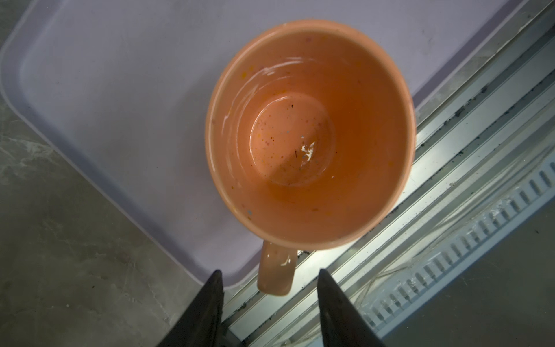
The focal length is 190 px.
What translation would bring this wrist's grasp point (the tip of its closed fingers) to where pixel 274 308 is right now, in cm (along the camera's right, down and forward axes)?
(0.5, 8.6, 11.1)

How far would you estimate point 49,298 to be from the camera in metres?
0.204

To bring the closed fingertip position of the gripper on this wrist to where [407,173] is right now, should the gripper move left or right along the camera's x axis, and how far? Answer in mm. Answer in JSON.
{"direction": "right", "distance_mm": 59}

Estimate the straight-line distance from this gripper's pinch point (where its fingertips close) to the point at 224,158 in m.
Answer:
0.060

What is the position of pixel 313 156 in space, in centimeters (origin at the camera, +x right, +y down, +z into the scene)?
(3.2, -0.9, 14.3)

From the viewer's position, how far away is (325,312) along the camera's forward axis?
0.080 metres

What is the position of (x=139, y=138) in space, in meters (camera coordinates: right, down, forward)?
(-0.118, -0.027, 0.176)

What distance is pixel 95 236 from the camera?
193 mm

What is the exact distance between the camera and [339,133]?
135mm

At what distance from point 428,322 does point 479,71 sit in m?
0.230

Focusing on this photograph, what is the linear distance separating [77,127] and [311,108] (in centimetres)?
20.6

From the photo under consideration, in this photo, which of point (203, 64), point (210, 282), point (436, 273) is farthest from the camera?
point (436, 273)

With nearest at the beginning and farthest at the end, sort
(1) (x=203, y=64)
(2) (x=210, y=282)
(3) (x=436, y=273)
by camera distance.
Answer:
(2) (x=210, y=282) → (1) (x=203, y=64) → (3) (x=436, y=273)

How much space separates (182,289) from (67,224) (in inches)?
5.02

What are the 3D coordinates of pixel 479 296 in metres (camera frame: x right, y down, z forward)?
(0.209, 0.118, 0.194)

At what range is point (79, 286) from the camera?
0.202 m

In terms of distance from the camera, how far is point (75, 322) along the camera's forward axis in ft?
0.682

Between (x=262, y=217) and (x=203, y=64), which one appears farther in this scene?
(x=203, y=64)

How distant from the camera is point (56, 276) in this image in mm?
200

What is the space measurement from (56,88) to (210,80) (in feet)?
0.446

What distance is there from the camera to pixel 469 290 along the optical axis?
19.4cm

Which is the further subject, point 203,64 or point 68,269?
point 68,269

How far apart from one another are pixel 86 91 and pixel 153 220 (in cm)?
12.1

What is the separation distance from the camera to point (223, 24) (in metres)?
0.162

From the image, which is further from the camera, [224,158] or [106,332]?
[106,332]

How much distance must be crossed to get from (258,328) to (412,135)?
226 mm

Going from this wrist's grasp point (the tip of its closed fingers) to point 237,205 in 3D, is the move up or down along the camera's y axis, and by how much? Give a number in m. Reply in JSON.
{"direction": "up", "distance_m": 0.036}
